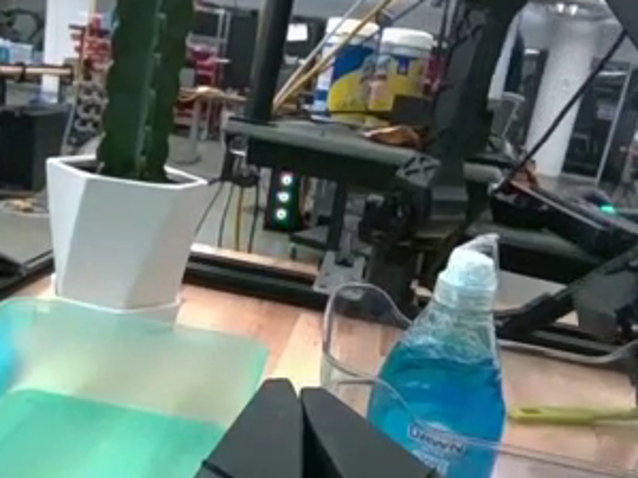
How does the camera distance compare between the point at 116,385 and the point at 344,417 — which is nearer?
the point at 344,417

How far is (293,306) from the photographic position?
77.2 centimetres

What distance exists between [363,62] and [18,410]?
1024 millimetres

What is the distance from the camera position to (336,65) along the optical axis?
1.39 meters

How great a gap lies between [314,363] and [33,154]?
144.69 inches

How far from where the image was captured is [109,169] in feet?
1.96

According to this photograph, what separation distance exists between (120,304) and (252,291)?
0.23 meters

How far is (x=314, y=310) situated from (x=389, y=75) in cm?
62.6

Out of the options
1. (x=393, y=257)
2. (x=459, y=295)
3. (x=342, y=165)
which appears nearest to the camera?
(x=459, y=295)

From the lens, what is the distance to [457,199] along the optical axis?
71.7 cm

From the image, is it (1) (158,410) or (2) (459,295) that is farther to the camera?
(1) (158,410)

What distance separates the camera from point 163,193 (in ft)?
1.85

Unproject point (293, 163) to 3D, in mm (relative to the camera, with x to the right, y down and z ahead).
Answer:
(-42, -112, 1056)

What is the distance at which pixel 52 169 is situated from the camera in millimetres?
581

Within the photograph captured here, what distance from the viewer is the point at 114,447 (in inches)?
17.19

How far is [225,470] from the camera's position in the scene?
0.07 metres

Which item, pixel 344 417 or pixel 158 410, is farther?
pixel 158 410

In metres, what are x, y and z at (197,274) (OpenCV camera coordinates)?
(-0.144, 0.041, 0.798)

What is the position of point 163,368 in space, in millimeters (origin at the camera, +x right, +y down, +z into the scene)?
(-113, 93, 487)

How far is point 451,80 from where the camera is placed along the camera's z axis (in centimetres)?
69.5

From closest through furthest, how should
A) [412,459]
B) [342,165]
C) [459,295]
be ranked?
1. [412,459]
2. [459,295]
3. [342,165]

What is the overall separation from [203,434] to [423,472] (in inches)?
16.81

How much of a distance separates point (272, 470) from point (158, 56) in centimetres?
53.5
